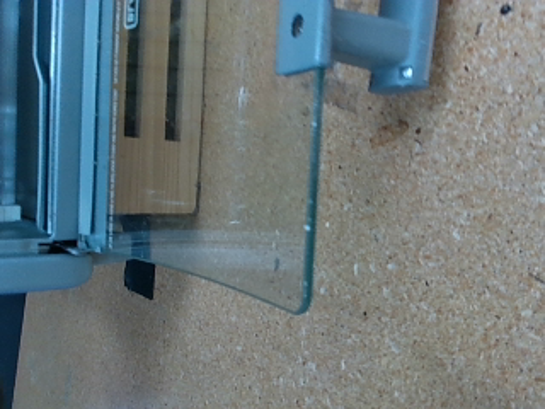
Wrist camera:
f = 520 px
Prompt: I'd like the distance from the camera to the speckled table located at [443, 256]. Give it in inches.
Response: 7.3 inches.

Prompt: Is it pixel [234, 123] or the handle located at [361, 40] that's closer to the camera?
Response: The handle located at [361, 40].

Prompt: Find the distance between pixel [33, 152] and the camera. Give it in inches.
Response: 11.7 inches.

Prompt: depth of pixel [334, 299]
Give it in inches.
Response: 9.1 inches.

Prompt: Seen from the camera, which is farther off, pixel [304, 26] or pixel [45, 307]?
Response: Pixel [45, 307].

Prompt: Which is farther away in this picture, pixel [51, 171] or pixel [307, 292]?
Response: Pixel [51, 171].

